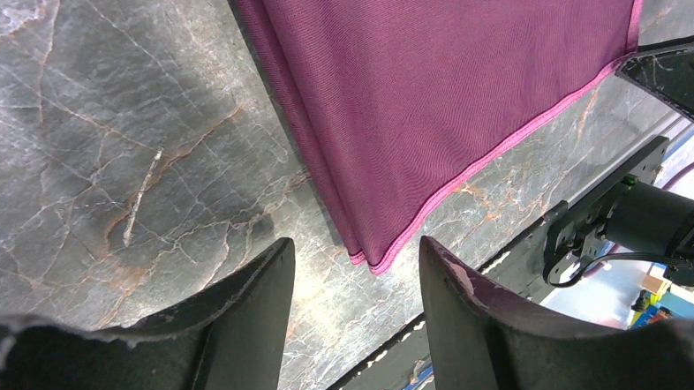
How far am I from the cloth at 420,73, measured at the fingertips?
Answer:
79 millimeters in a straight line.
